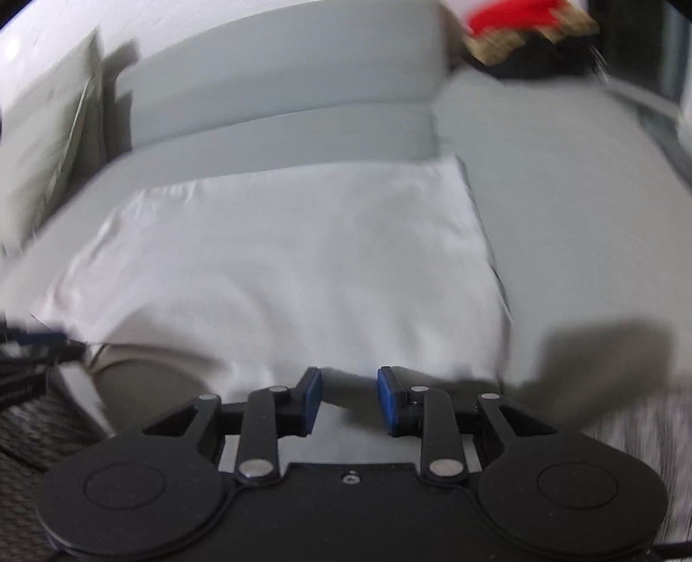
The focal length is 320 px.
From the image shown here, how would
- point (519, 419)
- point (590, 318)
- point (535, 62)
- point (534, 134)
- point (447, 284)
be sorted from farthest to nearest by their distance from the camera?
point (535, 62)
point (534, 134)
point (447, 284)
point (590, 318)
point (519, 419)

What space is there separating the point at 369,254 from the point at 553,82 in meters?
0.395

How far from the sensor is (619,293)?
0.146 metres

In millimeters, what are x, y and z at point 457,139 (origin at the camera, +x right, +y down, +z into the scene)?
(138, -178, 363)

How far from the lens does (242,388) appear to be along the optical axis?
17.1 cm

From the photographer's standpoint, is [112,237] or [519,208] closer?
[519,208]

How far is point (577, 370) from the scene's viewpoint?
0.139 meters

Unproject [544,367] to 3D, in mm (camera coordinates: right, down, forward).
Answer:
(109, 46, 150)

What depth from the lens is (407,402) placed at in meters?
0.097

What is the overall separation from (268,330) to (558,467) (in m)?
0.179

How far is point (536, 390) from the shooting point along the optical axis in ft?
0.479

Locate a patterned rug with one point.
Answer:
(629,425)

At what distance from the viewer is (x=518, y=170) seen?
25.8cm

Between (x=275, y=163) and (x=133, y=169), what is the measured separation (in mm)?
388

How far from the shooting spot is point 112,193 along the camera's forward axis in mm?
490

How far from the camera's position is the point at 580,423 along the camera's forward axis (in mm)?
124

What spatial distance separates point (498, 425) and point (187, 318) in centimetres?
21.3

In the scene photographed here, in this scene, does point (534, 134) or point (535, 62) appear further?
point (535, 62)
